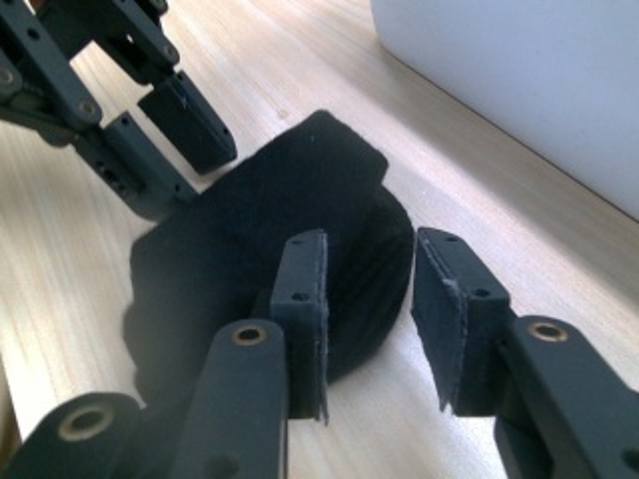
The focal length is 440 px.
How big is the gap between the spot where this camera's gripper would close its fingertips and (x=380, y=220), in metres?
0.043

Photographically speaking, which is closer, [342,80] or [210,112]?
[210,112]

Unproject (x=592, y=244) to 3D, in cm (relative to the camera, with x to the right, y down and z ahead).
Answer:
(9.7, 0.2, 15.1)

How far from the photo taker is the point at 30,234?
0.201 meters

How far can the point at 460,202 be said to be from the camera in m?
0.169

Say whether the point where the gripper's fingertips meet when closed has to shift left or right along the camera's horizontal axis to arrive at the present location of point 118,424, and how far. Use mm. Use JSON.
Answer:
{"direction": "left", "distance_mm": 37}

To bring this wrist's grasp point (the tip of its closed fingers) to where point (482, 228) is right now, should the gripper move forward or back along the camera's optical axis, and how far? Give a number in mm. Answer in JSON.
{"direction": "forward", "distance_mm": 50}

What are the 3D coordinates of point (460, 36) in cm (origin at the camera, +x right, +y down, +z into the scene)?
(5.4, -7.8, 16.5)

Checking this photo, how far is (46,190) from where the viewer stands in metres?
0.215

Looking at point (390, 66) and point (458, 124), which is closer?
point (458, 124)

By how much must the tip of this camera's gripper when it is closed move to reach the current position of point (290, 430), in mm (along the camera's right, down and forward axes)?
(-21, 54, 25)

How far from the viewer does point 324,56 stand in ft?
0.758

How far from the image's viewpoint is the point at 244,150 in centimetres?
20.5

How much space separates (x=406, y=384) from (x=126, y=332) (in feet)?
0.334

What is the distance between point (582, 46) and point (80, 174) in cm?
21.6

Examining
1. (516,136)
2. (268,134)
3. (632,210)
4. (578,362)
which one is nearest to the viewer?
(578,362)

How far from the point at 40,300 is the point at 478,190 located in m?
0.183

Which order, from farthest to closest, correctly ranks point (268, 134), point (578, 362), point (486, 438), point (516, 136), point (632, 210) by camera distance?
1. point (268, 134)
2. point (516, 136)
3. point (632, 210)
4. point (486, 438)
5. point (578, 362)

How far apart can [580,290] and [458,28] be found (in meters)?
0.105

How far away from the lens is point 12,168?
228mm

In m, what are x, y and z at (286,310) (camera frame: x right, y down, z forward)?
(-0.005, 0.011, 0.069)

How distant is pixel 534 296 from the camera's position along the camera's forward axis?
14.5 centimetres

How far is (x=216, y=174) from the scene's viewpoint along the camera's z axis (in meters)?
0.199

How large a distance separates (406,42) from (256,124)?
80 mm

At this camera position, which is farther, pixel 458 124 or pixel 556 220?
pixel 458 124

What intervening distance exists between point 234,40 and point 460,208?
0.555 ft

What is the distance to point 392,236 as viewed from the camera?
14.4cm
